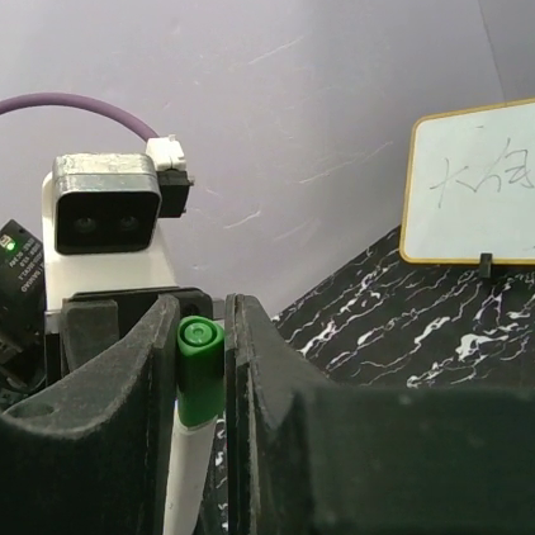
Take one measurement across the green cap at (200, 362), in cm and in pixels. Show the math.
Physical size ≈ 2.7 cm
Edges: (200, 317), (200, 424)
Size in the image = 424 - 317 = 107 px
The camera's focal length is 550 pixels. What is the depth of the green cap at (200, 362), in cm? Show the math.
Depth = focal length · physical size / size in the image = 550 · 2.7 / 107 = 13.9 cm
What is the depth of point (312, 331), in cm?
75.2
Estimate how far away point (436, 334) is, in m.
0.65
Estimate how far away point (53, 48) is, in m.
0.63
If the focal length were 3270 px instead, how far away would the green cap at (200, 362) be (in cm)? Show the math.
Depth = focal length · physical size / size in the image = 3270 · 2.7 / 107 = 82.5 cm
